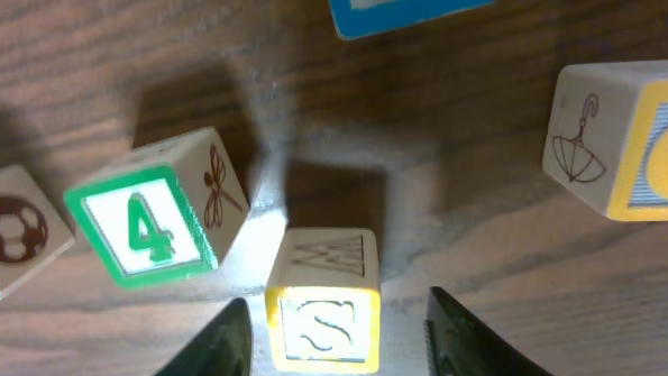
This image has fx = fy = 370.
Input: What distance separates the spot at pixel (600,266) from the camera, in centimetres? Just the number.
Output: 12.0
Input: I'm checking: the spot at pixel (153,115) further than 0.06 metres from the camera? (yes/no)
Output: Yes.
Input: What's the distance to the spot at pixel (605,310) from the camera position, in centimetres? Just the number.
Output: 12.7
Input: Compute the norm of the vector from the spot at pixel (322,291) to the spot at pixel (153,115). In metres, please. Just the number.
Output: 0.071
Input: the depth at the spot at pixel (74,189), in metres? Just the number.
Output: 0.084
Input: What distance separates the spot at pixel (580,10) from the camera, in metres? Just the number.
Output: 0.091
